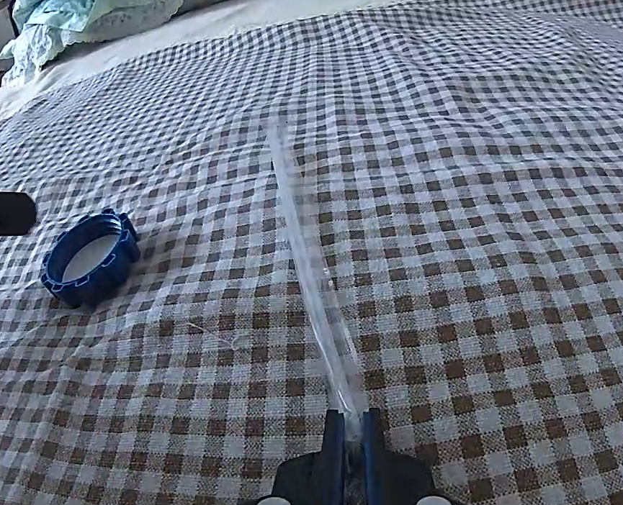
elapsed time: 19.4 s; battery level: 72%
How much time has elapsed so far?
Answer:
The elapsed time is 19.4 s.
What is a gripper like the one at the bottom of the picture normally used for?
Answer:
It is normally used for grasping, holding and moving objects.
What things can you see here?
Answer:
I can see a blue ring-shaped cap, a clear plastic strip, a dark gripper, a checked cloth and some pale bunched-up fabric.
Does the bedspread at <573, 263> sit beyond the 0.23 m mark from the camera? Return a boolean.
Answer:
False
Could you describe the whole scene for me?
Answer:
A dark gripper reaches in from the bottom of the view, at one end of a long, clear plastic strip. The strip lies over a brown and white checked cloth, with a blue cap-like object off to the left. Some pale bluish-green fabric is bunched up in the top left corner.
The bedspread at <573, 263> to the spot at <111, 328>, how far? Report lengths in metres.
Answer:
Looks like 0.181 m.
